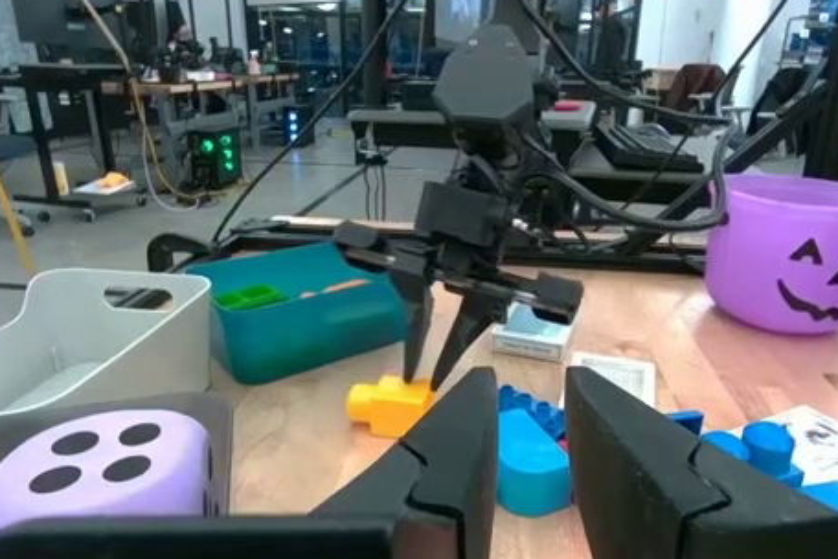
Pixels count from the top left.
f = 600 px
How far away from the fingertips is the blue bin at (276, 341) (centimeters)? Roughly is fine. Format: JSON
Answer: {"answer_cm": 38}
